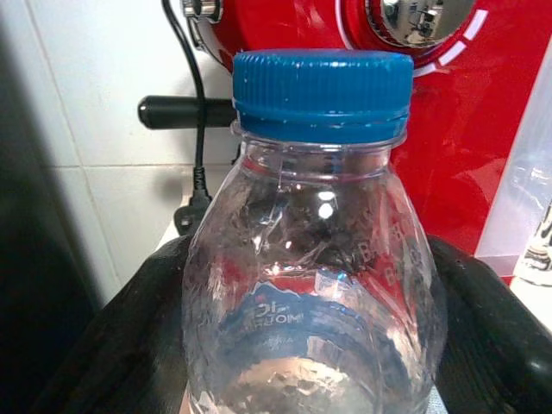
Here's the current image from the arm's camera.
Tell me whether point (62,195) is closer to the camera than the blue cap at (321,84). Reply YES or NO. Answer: NO
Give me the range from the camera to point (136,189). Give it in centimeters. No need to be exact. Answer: It's 48 cm away.
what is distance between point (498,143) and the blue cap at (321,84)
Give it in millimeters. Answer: The distance is about 188 mm.
